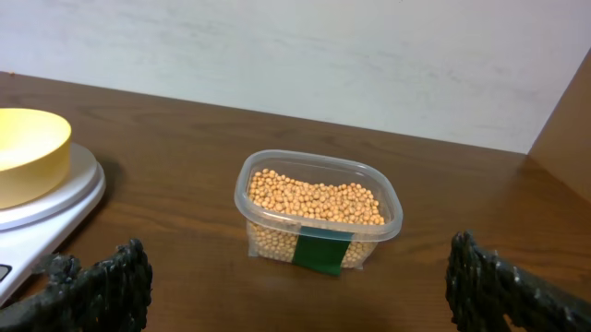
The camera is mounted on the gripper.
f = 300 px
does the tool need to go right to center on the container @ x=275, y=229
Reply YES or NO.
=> NO.
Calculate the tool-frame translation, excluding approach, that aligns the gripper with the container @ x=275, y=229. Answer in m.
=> You'd move 0.015m to the left and 0.083m down.
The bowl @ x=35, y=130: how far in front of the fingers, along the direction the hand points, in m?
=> I'd say 0.219m.
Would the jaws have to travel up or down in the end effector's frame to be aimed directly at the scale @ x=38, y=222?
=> Go down.
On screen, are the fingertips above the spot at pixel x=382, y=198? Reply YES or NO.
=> NO.
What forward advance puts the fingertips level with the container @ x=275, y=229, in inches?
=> About 5.3in, forward only.
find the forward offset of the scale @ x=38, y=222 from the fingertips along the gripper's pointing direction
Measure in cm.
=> Looks like 14.5cm.
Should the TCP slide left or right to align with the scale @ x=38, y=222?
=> Going by the photo, left.
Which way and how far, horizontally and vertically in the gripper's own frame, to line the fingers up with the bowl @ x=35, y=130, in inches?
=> It's 10.5in to the left and 0.9in down in the gripper's frame.
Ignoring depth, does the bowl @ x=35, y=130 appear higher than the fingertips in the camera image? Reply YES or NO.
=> YES.
